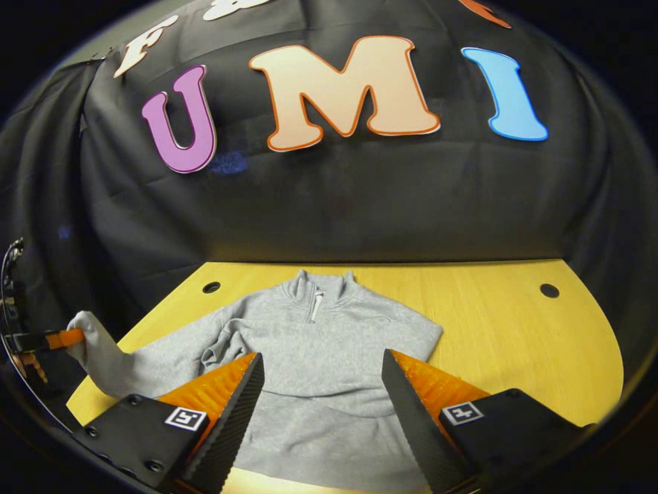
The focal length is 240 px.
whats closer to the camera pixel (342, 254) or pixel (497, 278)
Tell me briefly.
Going with pixel (497, 278).
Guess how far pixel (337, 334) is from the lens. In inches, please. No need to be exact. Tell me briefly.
Roughly 15 inches from the viewpoint.
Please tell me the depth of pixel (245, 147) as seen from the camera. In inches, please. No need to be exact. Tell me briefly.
Roughly 20 inches from the viewpoint.
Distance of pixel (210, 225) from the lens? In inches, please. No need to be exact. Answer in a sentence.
That's 25 inches.
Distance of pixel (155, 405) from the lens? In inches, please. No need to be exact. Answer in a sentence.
It's 2 inches away.
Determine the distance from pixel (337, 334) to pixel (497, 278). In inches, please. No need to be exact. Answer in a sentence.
That's roughly 15 inches.
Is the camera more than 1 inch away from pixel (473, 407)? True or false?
true
